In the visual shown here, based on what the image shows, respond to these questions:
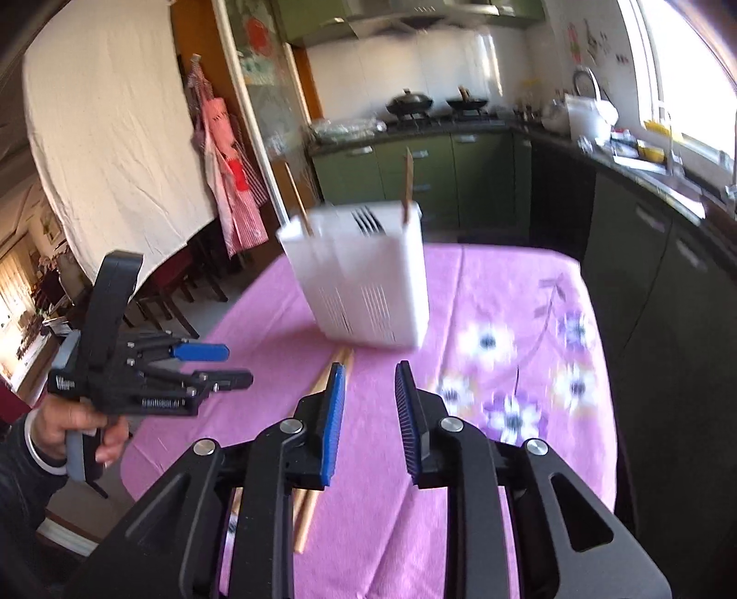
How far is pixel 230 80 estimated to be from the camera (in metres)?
0.864

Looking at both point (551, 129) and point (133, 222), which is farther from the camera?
point (551, 129)

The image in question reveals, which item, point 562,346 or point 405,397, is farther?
point 562,346

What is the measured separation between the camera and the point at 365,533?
0.602 ft

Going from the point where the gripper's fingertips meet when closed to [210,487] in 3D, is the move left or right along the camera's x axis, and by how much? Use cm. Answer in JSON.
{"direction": "left", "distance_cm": 4.1}

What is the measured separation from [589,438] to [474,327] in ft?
0.649

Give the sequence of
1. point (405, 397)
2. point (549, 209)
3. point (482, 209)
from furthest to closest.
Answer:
point (482, 209)
point (549, 209)
point (405, 397)

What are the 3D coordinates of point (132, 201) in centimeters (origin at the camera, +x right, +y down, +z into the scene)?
(-84.8, -37.3, 72.2)

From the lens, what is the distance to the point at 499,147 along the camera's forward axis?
1.402m

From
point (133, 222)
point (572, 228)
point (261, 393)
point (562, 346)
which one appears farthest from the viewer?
point (572, 228)

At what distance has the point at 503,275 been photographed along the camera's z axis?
399 mm

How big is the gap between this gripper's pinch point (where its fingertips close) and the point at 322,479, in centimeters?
6.7

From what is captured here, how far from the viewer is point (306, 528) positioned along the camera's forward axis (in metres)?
0.192

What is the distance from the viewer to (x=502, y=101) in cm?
158.1

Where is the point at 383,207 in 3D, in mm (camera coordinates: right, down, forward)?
(19, -101, 283)

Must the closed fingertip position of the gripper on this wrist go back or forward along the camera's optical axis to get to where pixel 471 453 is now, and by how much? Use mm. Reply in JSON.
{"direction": "back", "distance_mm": 65}

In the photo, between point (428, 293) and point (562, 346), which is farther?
point (428, 293)

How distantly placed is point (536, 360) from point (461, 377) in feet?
0.303

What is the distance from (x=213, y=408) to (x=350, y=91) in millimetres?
2223

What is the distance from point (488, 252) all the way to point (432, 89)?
192.2cm

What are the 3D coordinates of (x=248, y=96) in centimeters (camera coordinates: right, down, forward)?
(-50.9, -89.9, 91.1)

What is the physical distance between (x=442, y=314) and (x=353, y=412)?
6.78 inches

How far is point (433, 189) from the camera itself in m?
1.668

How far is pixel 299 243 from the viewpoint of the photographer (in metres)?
0.274

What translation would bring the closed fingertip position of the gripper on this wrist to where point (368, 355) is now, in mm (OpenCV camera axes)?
(2, 26, 214)

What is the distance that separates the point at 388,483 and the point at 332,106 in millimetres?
2313

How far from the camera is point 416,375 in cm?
30.4
